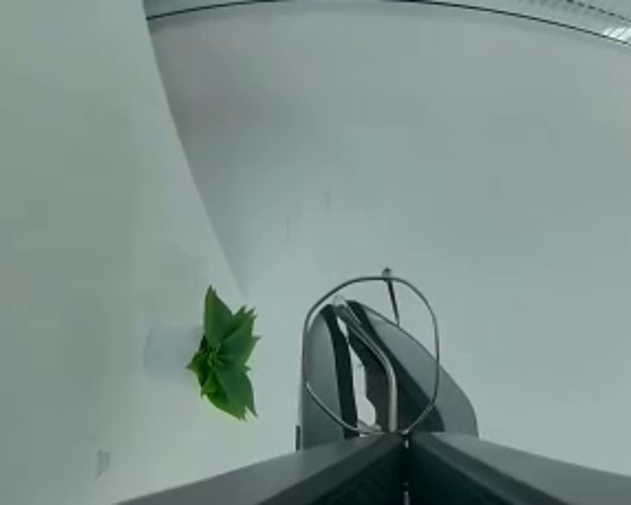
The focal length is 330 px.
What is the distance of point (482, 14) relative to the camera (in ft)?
1.504

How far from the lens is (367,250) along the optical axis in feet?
2.322

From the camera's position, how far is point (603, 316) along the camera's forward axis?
23.13 inches

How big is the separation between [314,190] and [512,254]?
0.455m

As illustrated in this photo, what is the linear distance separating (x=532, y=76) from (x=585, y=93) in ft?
0.424

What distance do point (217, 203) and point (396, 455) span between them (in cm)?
72.5

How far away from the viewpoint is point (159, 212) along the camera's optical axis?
0.517 m

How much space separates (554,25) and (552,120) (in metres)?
0.195

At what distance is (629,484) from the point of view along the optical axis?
0.042 meters

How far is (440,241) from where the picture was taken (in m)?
0.665

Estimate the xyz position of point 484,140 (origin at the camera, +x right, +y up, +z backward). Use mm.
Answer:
(345, 247, -625)

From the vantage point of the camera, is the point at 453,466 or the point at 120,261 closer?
the point at 453,466

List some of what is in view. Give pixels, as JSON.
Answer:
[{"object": "thin wire-framed glasses", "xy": [373, 358]}]

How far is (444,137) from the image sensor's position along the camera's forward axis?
64.4 cm

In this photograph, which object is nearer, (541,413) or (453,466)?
(453,466)

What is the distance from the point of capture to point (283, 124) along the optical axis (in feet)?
2.257

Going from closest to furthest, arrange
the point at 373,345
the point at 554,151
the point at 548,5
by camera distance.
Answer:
the point at 373,345, the point at 548,5, the point at 554,151

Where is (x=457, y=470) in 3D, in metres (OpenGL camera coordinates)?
(0.034, -0.058, -0.071)
